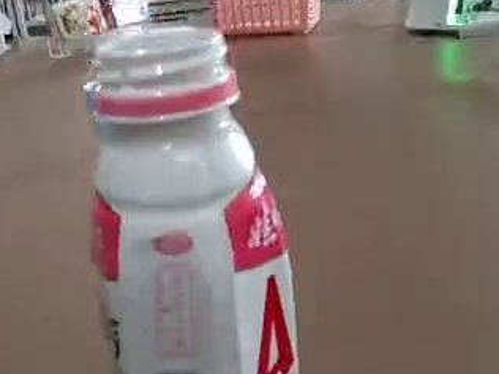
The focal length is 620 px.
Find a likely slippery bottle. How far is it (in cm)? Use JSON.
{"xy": [190, 239], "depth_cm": 16.1}
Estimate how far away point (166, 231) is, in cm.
16.1
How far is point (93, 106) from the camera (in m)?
0.16
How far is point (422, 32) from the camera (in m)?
1.21
